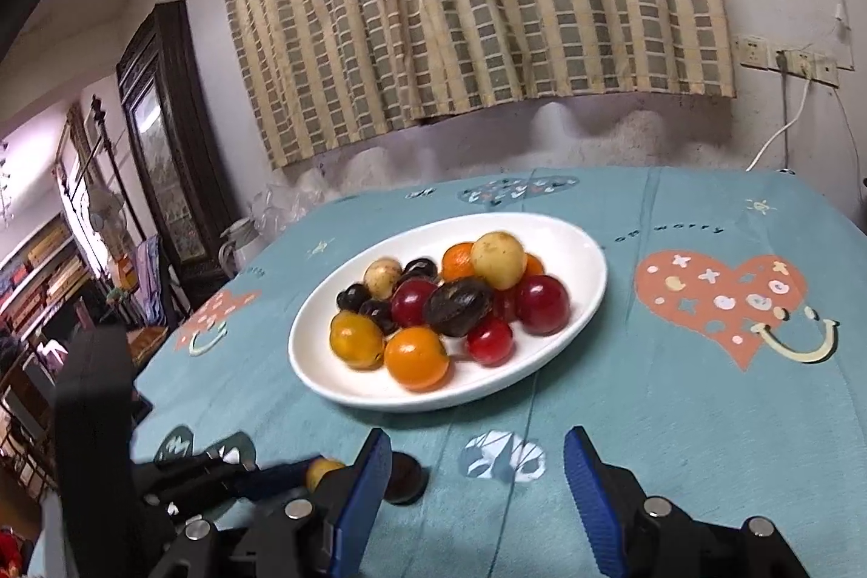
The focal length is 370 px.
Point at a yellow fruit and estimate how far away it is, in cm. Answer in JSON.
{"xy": [496, 252], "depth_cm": 22.9}
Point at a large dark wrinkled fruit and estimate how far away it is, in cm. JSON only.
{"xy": [456, 307], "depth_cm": 22.0}
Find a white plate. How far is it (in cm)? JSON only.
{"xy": [570, 255], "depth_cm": 29.8}
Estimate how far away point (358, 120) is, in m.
0.96
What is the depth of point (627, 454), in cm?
17.1
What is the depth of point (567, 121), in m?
0.86
